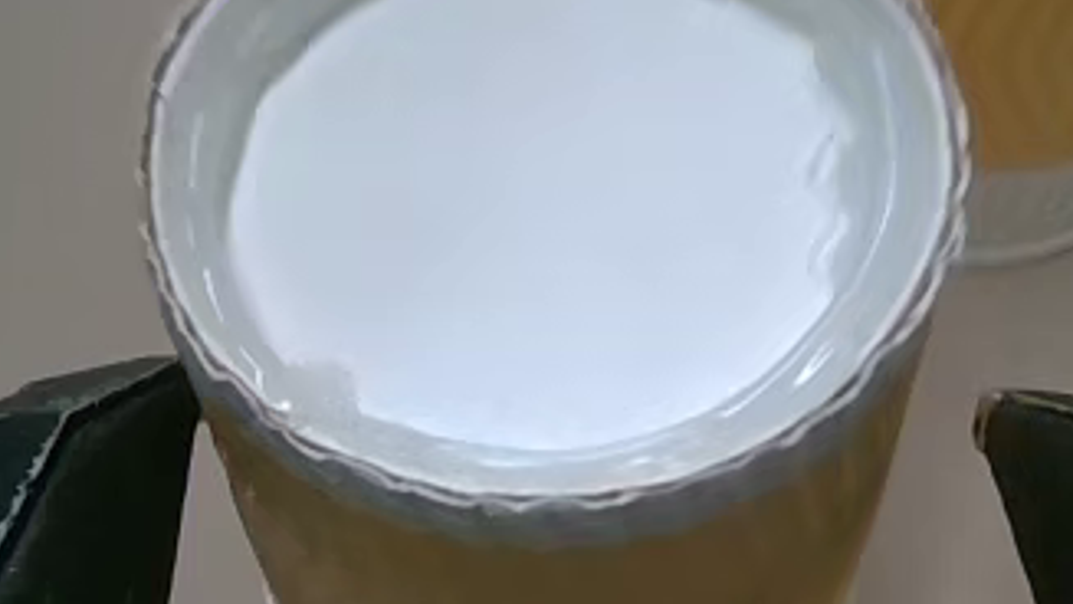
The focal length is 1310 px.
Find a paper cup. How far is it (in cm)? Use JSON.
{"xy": [559, 500], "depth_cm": 8.4}
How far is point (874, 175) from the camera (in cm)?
9.6
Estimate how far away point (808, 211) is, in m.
0.095
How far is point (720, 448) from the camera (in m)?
0.085
